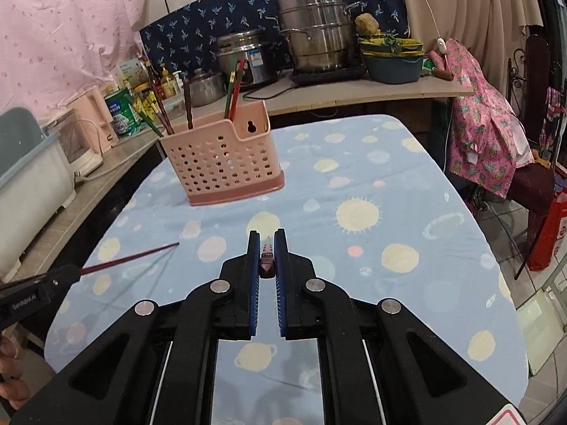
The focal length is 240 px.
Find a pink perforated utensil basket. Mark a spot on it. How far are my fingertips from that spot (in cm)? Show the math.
Where the fingertips would meet: pixel (269, 245), depth ≈ 12.9 cm
Pink perforated utensil basket: pixel (223, 160), depth ≈ 39.5 cm
Ahead = object depth − fingertip depth = 39.5 − 12.9 = 26.6 cm
Right of the fingertips ≈ -7.4 cm
Down from the fingertips ≈ -6.7 cm
Total distance = √(ahead² + right² + down²) = √(26.6² + (-7.4)² + (-6.7)²) = 28.4 cm
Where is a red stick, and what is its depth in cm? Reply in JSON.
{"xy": [138, 255], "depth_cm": 36.5}
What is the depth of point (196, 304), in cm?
6.4
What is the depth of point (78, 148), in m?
0.72
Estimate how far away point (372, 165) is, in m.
0.41
